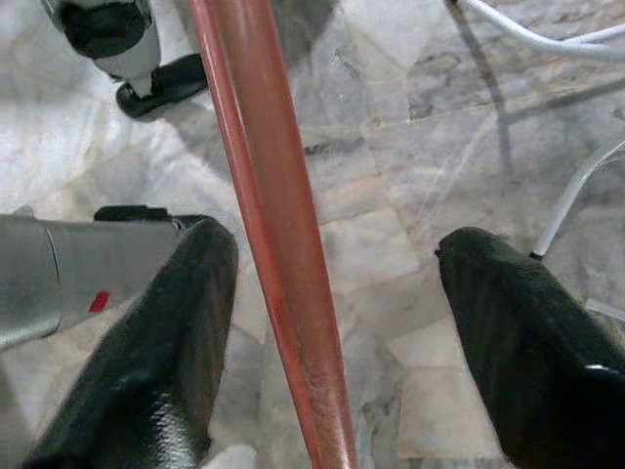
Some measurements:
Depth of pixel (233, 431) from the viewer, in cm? 84.5 cm
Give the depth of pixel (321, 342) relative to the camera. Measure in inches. 4.1 in
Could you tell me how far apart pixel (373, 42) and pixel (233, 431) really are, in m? 0.866 m
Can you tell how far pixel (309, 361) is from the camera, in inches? 4.2 in
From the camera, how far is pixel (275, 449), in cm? 85.8 cm
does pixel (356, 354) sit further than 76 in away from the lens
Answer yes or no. No
